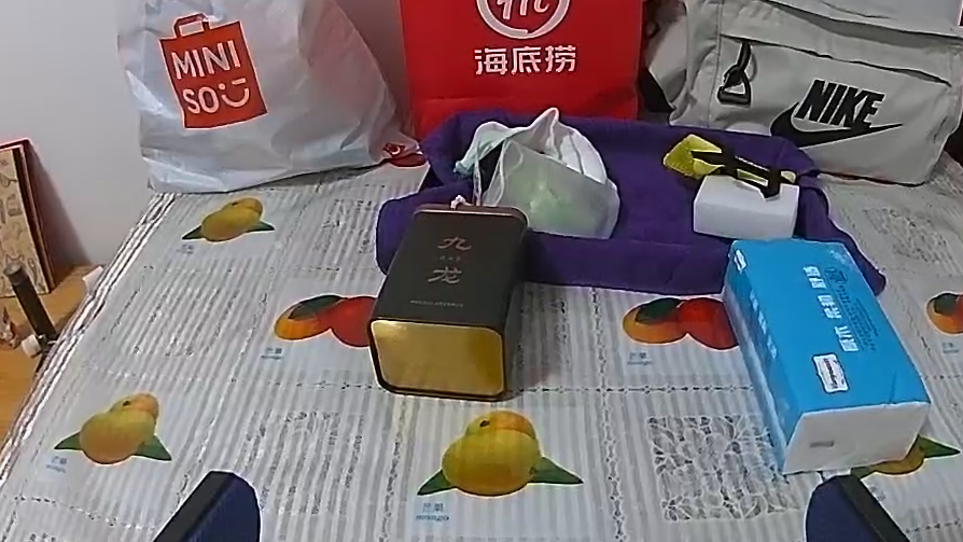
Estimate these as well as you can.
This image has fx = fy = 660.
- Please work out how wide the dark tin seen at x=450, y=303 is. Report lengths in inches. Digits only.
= 3
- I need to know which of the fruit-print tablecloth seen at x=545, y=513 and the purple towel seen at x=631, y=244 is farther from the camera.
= purple towel
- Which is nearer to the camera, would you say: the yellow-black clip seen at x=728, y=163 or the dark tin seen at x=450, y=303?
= dark tin
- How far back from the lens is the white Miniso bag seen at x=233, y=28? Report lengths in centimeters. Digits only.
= 47
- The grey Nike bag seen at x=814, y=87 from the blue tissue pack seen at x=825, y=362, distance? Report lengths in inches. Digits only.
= 14
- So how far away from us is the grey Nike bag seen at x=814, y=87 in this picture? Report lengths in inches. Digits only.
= 23
